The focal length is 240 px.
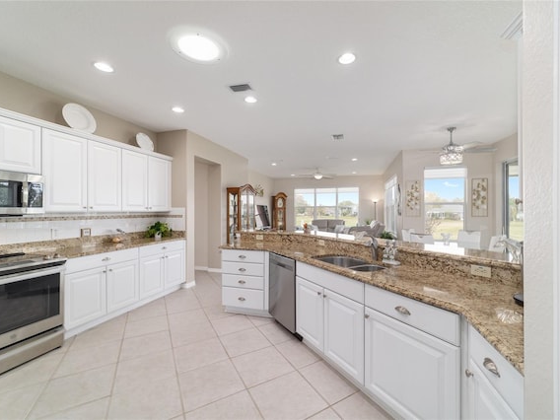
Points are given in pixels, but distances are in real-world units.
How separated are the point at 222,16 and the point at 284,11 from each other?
0.44 m

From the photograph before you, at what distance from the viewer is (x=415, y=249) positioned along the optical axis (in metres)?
1.91

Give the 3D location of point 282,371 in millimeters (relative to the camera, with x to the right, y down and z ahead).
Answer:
(31, 1363, 2014)

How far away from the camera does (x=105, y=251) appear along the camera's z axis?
292 centimetres

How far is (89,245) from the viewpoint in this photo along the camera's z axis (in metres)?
3.28

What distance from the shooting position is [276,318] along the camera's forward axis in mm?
2797

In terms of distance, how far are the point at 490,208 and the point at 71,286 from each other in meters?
7.28

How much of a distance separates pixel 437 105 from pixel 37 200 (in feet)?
15.5

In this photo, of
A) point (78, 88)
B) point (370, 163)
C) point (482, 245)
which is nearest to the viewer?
point (78, 88)

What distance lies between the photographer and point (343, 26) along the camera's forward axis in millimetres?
1744

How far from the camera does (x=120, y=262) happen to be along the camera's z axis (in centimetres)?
310

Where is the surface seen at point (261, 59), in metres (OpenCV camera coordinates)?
(-0.16, -1.37, 2.17)

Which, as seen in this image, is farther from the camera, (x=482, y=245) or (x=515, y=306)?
(x=482, y=245)

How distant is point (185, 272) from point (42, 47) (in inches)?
128

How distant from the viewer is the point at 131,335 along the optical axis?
265 centimetres

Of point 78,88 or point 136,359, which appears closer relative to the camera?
point 136,359

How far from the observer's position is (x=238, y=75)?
8.01 feet

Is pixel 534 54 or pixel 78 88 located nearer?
pixel 534 54

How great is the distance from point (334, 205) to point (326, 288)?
8398 mm

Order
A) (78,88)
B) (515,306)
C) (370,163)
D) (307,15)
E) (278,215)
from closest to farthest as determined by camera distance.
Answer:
(515,306)
(307,15)
(78,88)
(370,163)
(278,215)

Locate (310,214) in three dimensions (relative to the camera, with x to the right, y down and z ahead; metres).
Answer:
(1.39, 0.19, 10.50)

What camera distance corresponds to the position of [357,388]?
5.89ft

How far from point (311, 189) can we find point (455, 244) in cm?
670
